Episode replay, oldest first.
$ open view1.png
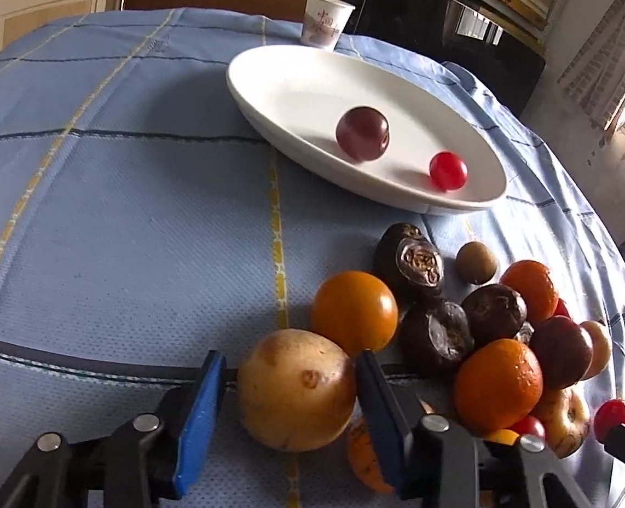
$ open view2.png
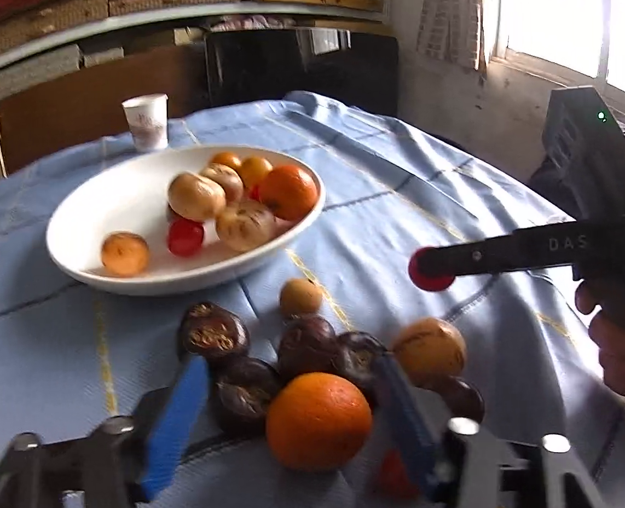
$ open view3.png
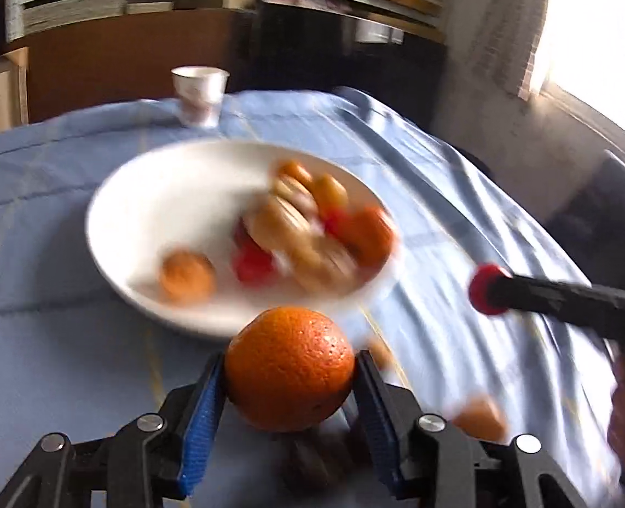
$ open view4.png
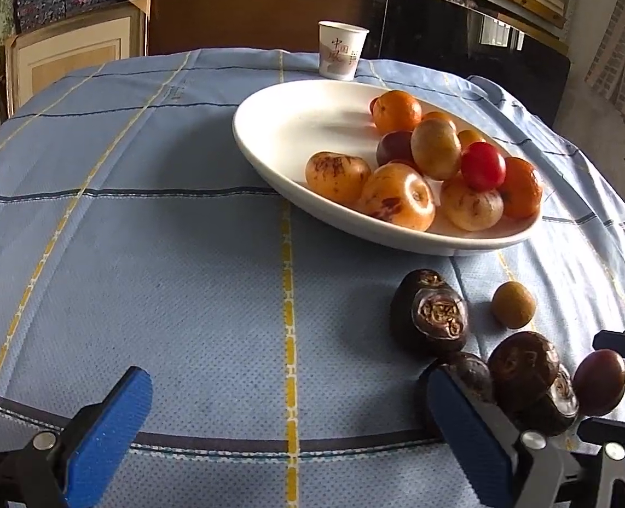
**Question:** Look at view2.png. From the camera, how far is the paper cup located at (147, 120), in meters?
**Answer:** 0.444 m

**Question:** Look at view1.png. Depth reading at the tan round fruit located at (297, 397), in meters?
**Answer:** 0.100 m

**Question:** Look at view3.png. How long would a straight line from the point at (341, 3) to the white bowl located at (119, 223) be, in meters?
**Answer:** 1.522 m

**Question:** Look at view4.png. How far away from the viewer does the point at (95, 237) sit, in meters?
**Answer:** 0.184 m

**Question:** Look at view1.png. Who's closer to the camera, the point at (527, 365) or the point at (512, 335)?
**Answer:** The point at (527, 365)

